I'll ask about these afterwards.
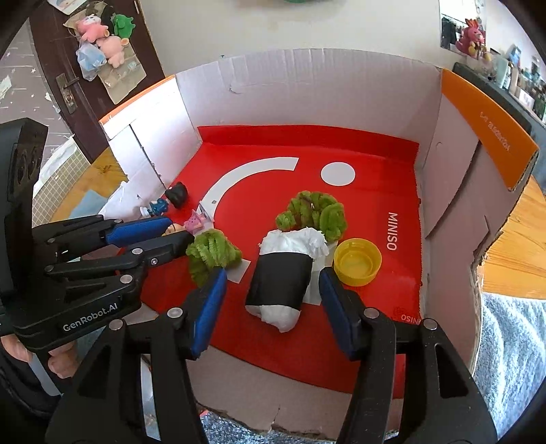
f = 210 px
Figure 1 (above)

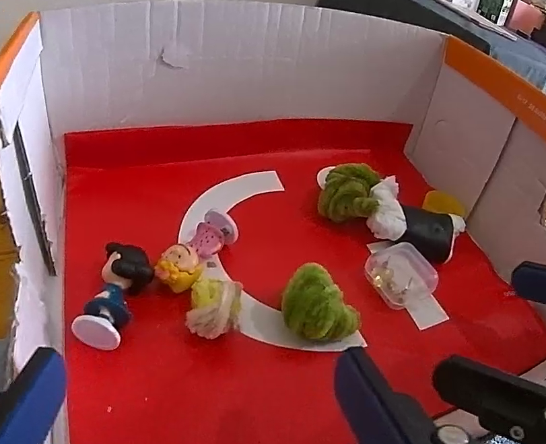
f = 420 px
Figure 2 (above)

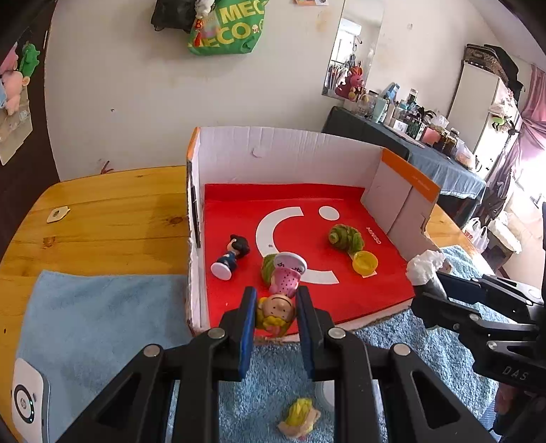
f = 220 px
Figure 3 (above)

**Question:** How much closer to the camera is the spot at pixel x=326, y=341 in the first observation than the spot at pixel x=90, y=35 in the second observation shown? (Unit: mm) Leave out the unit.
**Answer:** 93

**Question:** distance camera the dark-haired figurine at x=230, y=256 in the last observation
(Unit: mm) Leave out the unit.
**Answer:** 204

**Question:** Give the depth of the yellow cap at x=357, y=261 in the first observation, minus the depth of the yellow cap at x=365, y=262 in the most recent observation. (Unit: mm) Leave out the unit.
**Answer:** -117

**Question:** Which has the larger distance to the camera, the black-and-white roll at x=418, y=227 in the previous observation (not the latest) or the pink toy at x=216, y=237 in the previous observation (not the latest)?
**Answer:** black-and-white roll

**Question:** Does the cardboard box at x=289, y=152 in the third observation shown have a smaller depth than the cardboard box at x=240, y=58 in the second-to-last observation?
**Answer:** no

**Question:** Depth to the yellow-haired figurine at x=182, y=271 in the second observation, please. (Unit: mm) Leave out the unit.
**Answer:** 184

